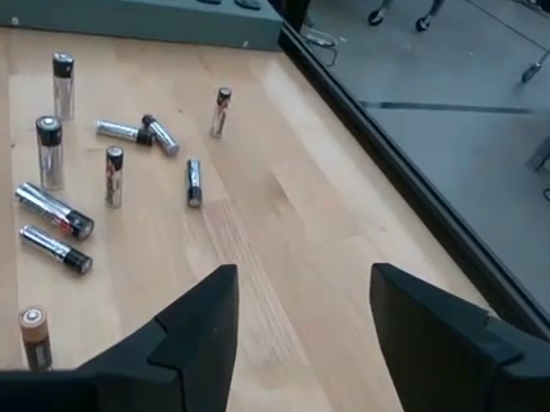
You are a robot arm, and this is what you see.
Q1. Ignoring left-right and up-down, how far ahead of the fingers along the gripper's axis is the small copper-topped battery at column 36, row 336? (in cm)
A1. About 5 cm

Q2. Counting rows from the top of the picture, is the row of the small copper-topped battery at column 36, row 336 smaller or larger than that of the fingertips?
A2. Larger

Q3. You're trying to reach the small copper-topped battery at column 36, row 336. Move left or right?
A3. Left

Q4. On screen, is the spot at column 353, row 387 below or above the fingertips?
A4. Below

